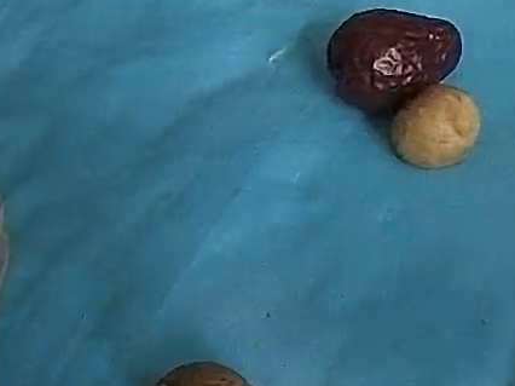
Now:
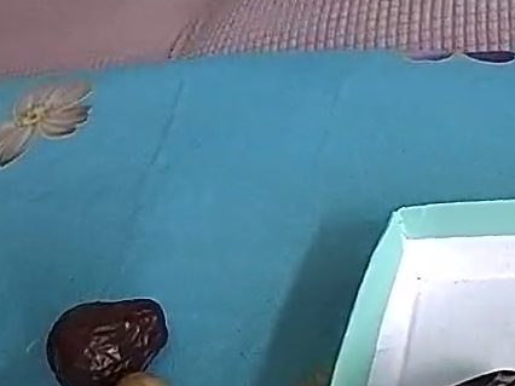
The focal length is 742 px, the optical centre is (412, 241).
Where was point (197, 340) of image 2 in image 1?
[490, 74]
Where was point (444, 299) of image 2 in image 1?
out of view
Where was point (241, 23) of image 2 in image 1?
out of view
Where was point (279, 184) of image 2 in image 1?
out of view
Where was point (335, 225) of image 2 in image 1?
out of view
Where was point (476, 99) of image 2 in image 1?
out of view
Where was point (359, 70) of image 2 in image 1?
out of view
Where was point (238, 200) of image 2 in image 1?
out of view
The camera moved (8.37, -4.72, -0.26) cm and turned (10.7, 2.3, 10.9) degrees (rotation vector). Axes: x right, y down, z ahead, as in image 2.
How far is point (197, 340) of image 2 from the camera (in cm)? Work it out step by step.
Same point in image 1: (490, 74)
Lens distortion: too large to triangulate
Estimated depth ≈ 25.0 cm
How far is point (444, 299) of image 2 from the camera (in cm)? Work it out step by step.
Same point in image 1: out of view, so can't triangulate
Estimated depth ≈ 24.0 cm
